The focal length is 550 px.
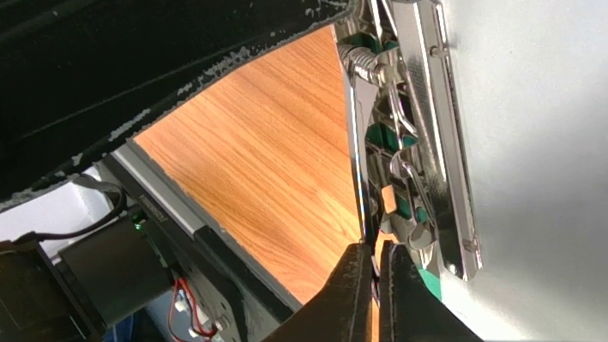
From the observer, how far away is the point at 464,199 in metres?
0.13

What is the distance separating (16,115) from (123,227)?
0.30 m

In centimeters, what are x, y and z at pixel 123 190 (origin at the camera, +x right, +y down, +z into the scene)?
(-13.0, 1.5, 42.4)

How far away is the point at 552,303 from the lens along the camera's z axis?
0.394 feet

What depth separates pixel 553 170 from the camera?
10.2cm

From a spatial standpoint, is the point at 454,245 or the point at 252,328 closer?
the point at 454,245

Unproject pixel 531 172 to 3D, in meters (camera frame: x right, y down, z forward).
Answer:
(0.046, 0.000, 0.107)

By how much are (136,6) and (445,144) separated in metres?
0.07

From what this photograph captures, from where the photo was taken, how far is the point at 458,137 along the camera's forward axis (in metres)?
0.12

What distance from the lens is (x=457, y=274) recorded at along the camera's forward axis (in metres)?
0.14

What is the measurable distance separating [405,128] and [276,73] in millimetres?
66

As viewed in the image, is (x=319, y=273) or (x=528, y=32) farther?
(x=319, y=273)

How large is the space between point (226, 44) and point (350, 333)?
0.201ft

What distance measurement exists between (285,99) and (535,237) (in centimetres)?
9.6

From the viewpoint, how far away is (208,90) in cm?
23.1

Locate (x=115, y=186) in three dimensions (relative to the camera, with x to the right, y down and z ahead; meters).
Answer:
(-0.138, 0.012, 0.433)

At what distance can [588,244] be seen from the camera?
0.338 feet

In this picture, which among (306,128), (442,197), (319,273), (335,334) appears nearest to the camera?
(335,334)

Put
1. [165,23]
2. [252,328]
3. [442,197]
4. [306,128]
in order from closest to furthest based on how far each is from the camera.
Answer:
1. [165,23]
2. [442,197]
3. [306,128]
4. [252,328]

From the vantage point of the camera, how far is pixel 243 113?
8.46 inches

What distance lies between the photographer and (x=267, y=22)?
4.46 inches

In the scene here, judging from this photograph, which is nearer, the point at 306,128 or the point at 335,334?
the point at 335,334

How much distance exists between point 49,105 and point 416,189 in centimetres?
7.8
